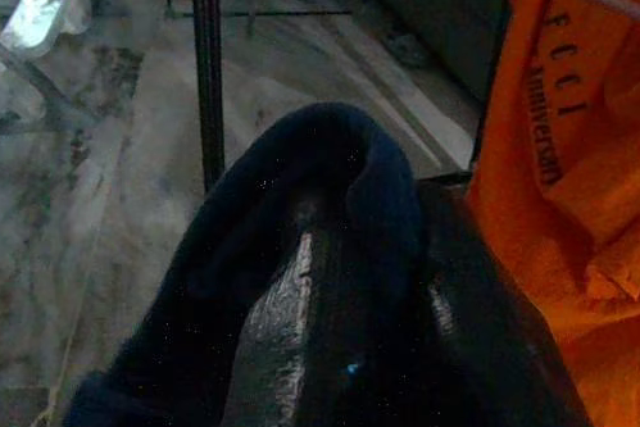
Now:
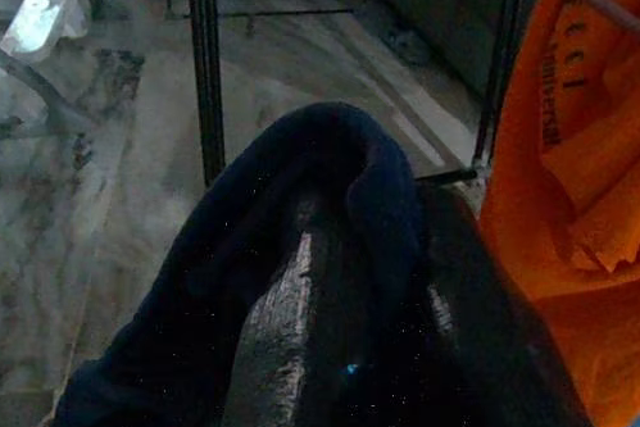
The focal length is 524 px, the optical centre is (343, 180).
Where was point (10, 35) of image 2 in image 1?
[9, 30]
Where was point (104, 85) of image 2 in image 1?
[102, 82]
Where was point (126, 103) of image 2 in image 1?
[124, 100]
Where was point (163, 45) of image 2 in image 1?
[162, 43]
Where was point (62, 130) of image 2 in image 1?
[60, 126]
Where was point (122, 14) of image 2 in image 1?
[121, 12]
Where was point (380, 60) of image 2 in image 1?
[378, 63]
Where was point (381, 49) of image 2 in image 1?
[380, 51]
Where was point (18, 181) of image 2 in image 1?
[15, 176]
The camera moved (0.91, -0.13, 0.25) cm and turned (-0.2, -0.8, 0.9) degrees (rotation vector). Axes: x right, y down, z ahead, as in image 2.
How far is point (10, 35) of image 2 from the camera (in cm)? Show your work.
Match in image 1: (9, 30)
Lens distortion: small
With the camera's turn undone = (9, 30) rotated by (0.2, 0.8, -0.9) degrees = (17, 35)
Parallax in x = 17 - 10 = 7 px, too small to triangulate
Estimated depth ≈ 83.7 cm
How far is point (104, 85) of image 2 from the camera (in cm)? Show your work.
Match in image 1: (102, 82)
Lens distortion: small
With the camera's turn undone = (102, 82) rotated by (0.2, 0.8, -0.9) degrees = (109, 84)
Parallax in x = 109 - 104 = 5 px, too small to triangulate
Estimated depth ≈ 102.4 cm
